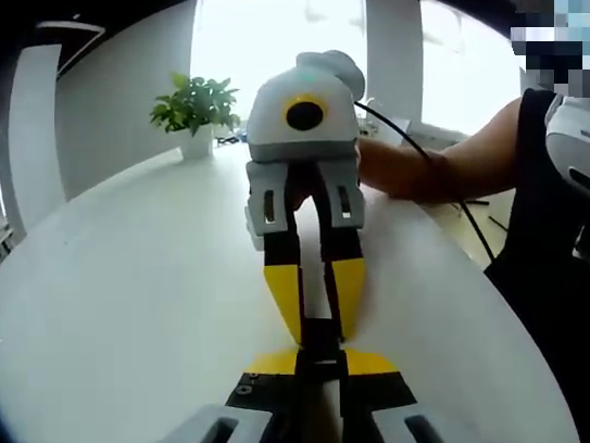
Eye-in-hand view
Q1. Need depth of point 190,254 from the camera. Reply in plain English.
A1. The distance between the lens and point 190,254 is 8.7 in.

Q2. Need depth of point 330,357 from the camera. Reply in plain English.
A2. The distance between the lens and point 330,357 is 4.5 in.

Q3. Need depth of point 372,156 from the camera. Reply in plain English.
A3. The distance between the lens and point 372,156 is 10.6 in.

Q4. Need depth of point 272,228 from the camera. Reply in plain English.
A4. The distance between the lens and point 272,228 is 5.9 in.

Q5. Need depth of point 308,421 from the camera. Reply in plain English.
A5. The distance between the lens and point 308,421 is 3.1 in.

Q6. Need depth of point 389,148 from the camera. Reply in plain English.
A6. The distance between the lens and point 389,148 is 10.9 in.

